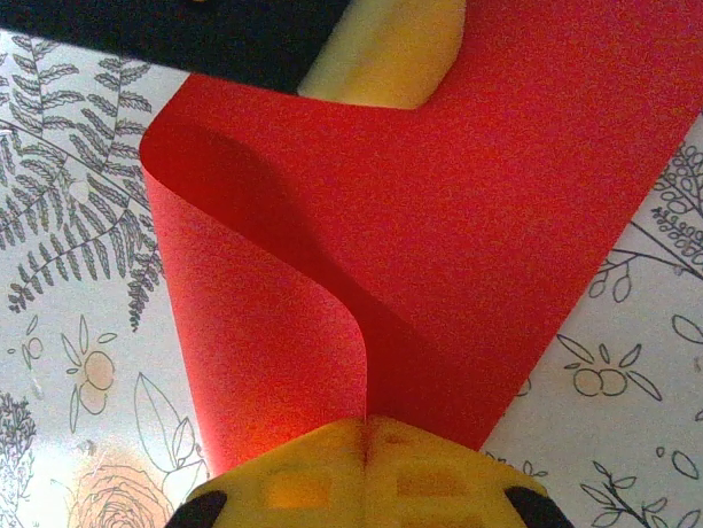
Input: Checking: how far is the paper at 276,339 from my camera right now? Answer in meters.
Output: 0.099 m.
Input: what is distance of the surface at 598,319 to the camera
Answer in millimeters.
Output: 81 mm.
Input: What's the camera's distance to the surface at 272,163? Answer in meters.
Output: 0.099 m.
